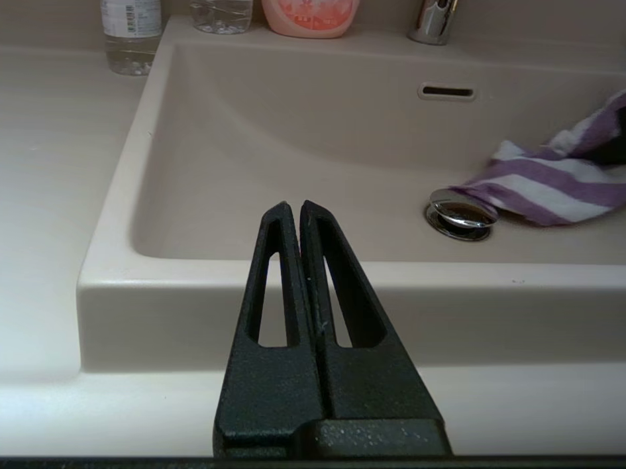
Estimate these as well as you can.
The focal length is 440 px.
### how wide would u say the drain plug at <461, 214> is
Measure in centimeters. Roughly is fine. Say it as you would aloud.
Six centimetres.

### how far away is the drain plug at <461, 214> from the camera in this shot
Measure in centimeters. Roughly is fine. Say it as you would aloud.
Forty-one centimetres.

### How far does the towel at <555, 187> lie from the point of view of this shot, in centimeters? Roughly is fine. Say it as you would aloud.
Forty centimetres.

